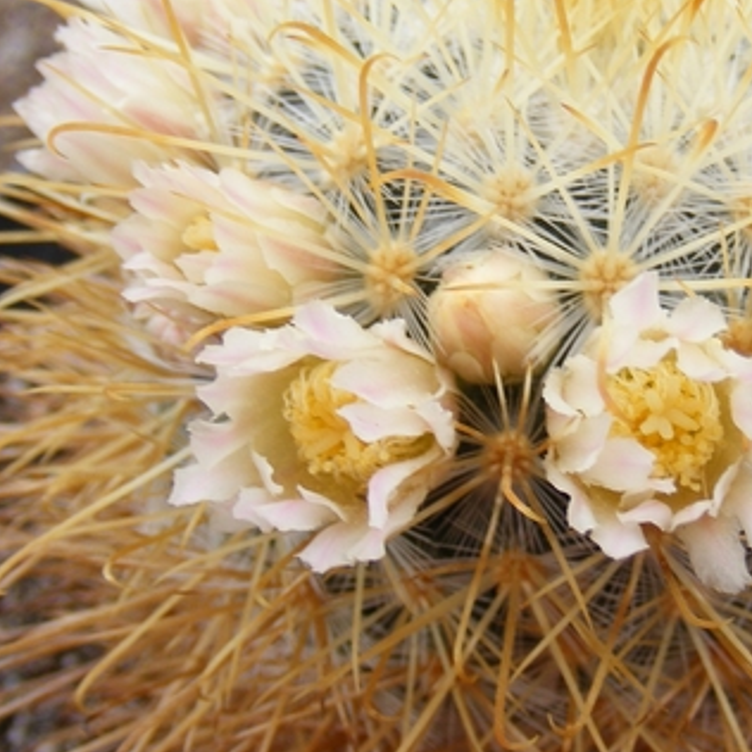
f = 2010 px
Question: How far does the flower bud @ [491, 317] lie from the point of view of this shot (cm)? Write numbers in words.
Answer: Eleven centimetres

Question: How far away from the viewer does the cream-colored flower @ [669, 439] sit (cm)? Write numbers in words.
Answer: Eleven centimetres

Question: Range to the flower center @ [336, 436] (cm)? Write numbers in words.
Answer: Eleven centimetres

